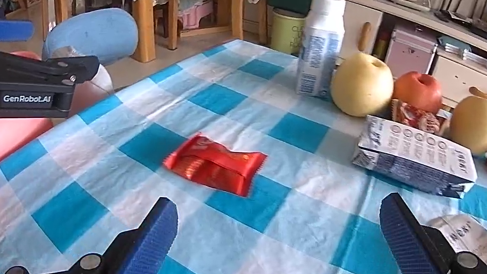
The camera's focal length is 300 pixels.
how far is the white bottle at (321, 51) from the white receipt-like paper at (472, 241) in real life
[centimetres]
28 cm
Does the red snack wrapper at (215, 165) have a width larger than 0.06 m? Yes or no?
No
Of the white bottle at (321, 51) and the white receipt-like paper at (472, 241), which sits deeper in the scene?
The white bottle
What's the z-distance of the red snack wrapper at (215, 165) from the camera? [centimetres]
25 cm
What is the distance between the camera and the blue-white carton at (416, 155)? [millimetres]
275 mm
